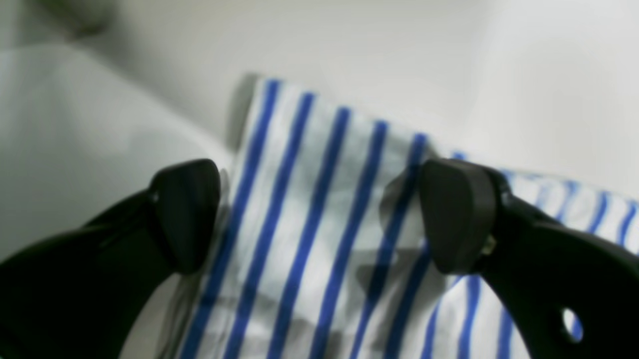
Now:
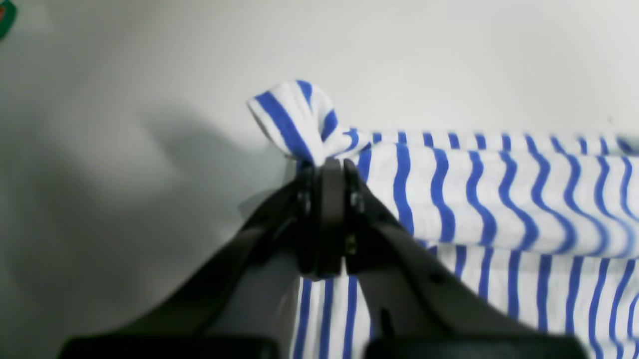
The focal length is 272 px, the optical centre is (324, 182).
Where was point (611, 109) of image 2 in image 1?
out of view
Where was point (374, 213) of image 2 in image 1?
on the gripper
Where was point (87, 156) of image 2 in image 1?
out of view
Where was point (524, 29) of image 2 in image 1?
out of view
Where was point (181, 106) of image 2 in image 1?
out of view
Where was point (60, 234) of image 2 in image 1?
out of view
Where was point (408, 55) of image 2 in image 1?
out of view
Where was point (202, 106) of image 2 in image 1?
out of view
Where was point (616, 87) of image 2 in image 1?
out of view
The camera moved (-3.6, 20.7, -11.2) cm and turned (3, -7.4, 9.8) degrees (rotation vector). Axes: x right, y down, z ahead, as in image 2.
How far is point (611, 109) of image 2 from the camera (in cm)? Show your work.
Same point in image 1: out of view, so can't triangulate
Estimated depth ≈ 19.2 cm
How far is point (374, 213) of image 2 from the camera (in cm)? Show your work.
Same point in image 1: it moves with the camera, so can't triangulate
Estimated depth ≈ 8.6 cm
